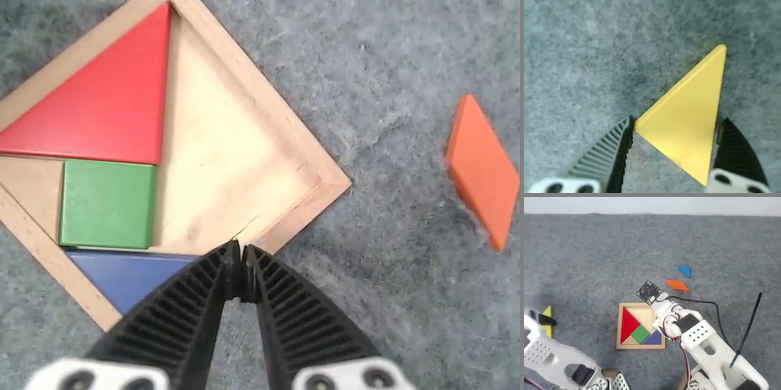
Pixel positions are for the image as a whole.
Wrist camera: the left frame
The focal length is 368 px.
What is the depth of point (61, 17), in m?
0.163
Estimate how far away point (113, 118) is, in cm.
15.8
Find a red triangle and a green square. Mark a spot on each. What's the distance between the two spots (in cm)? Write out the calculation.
Red triangle: at (106, 106), depth: about 15.8 cm
Green square: at (108, 202), depth: about 15.6 cm
Offset in the image plane: about 4.1 cm
Depth offset = 15.8 - 15.6 = 0.2 cm
Straight-line distance = sqrt(offset in the image plane^2 + depth offset^2) = sqrt(4.1^2 + 0.2^2) = 4.1 cm
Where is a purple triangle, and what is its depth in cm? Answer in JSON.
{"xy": [138, 276], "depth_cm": 15.9}
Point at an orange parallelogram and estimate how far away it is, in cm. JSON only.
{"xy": [482, 179], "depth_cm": 17.5}
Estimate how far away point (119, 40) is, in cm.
16.0
